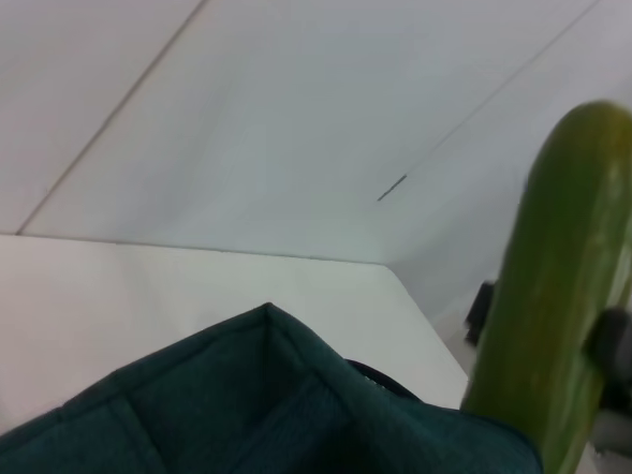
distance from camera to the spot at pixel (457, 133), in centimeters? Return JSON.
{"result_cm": 67.9}
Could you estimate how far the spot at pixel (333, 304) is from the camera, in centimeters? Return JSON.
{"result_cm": 71.9}
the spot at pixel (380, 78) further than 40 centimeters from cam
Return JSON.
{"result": true}
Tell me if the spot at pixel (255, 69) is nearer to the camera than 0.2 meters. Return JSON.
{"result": false}
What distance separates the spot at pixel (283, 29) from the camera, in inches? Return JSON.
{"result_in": 15.9}
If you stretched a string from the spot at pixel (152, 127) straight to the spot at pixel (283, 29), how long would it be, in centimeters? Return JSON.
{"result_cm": 10.2}
